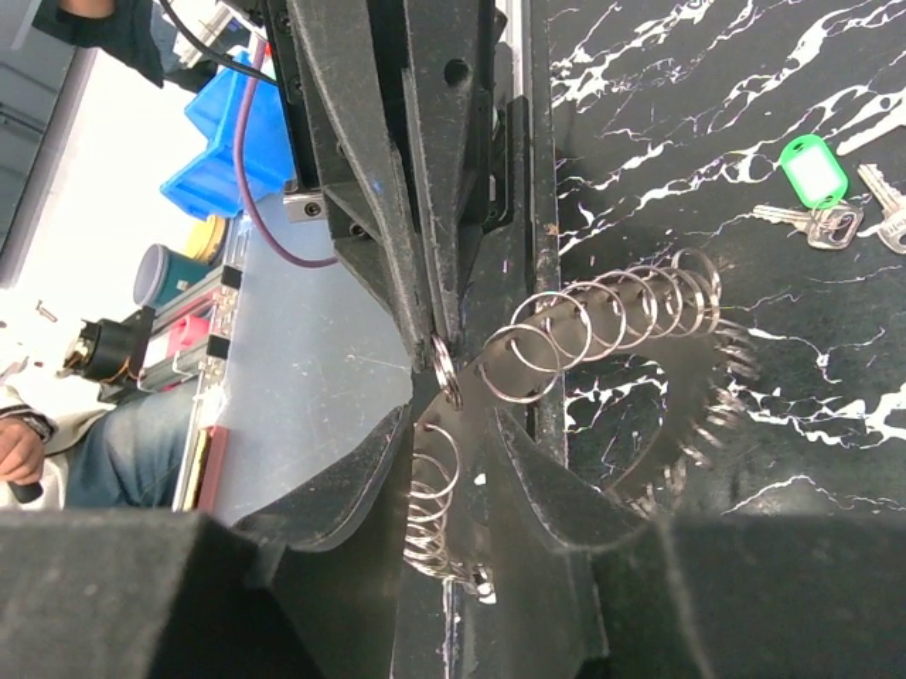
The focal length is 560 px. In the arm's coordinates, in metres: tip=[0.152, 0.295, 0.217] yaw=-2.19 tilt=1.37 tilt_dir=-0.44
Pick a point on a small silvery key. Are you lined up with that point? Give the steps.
Small silvery key: at (831, 227)
Going straight down, the gripper lands at: (711, 507)
Offset right in the picture ≈ 0.088 m
Offset up in the picture ≈ 0.130 m
Picture right, in the arm's axes = (cos(yaw), sin(yaw)) = (cos(-2.19), sin(-2.19)) = (-0.580, -0.814)
Picture up, in the arm's axes = (-sin(yaw), cos(yaw)) = (0.814, -0.580)
Move = offset right × picture right + offset up × picture up = 0.088 × (-0.580, -0.814) + 0.130 × (0.814, -0.580) = (0.055, -0.147) m
Goal = tip + move = (0.152, 0.295) + (0.055, -0.147) = (0.207, 0.148) m
Length of the move = √(0.055² + (-0.147)²) = 0.157 m
Lined up (within 0.02 m)? 0.157 ≥ 0.02, so no
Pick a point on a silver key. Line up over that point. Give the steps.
Silver key: at (857, 142)
Going straight down, the gripper lands at: (711, 507)
Offset right in the picture ≈ 0.110 m
Offset up in the picture ≈ 0.173 m
Picture right, in the arm's axes = (cos(yaw), sin(yaw)) = (cos(-2.19), sin(-2.19)) = (-0.580, -0.814)
Picture up, in the arm's axes = (-sin(yaw), cos(yaw)) = (0.814, -0.580)
Move = offset right × picture right + offset up × picture up = 0.110 × (-0.580, -0.814) + 0.173 × (0.814, -0.580) = (0.077, -0.190) m
Goal = tip + move = (0.152, 0.295) + (0.077, -0.190) = (0.229, 0.105) m
Length of the move = √(0.077² + (-0.190)²) = 0.205 m
Lined up already (within 0.02 m)? 0.205 ≥ 0.02, so no
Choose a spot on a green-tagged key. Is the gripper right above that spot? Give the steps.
Green-tagged key: at (816, 176)
Going straight down, the gripper lands at: (711, 507)
Offset right in the picture ≈ 0.090 m
Offset up in the picture ≈ 0.162 m
Picture right, in the arm's axes = (cos(yaw), sin(yaw)) = (cos(-2.19), sin(-2.19)) = (-0.580, -0.814)
Picture up, in the arm's axes = (-sin(yaw), cos(yaw)) = (0.814, -0.580)
Move = offset right × picture right + offset up × picture up = 0.090 × (-0.580, -0.814) + 0.162 × (0.814, -0.580) = (0.080, -0.167) m
Goal = tip + move = (0.152, 0.295) + (0.080, -0.167) = (0.232, 0.128) m
Length of the move = √(0.080² + (-0.167)²) = 0.185 m
Lined up (within 0.02 m)? 0.185 ≥ 0.02, so no
